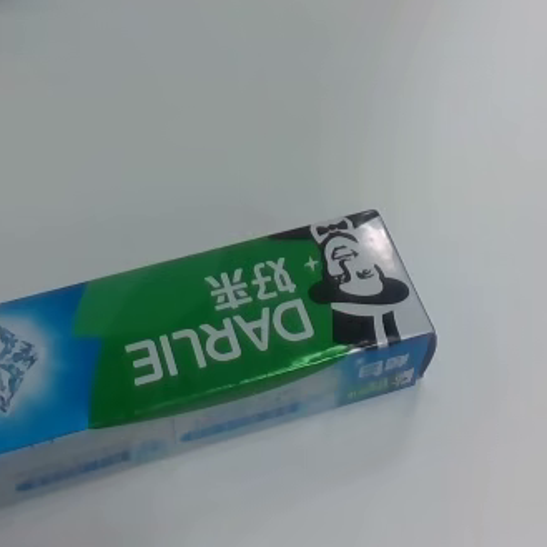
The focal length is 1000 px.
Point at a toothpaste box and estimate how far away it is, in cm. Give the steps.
Position in the image: (128, 378)
Edge pixels: (88, 281), (141, 463)
Size in the image = √((141 - 88)² + (463 - 281)²) = 190 px
Actual size ≈ 6.3 cm
Depth = focal length · actual size / size in the image = 1000 · 6.3 / 190 = 33.2 cm
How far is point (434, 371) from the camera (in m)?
0.370
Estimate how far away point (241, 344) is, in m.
0.324
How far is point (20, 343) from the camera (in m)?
0.323
